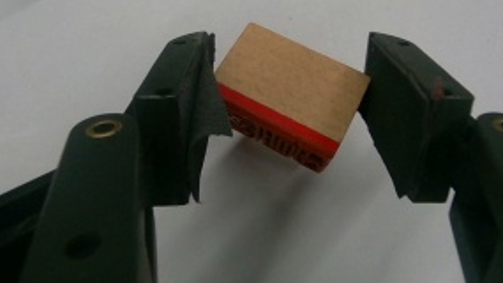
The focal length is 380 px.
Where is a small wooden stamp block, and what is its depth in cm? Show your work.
Position in the image: (288, 82)
Edge pixels: (221, 63), (347, 126)
Span in pixels = √((347 − 221)² + (126 − 63)²) = 141 px
Actual span ≈ 3.6 cm
Depth = focal length × actual span / span in pixels = 380 × 3.6 / 141 = 9.7 cm
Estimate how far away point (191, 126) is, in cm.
8.4
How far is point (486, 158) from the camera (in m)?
0.07
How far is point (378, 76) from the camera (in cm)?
9.9
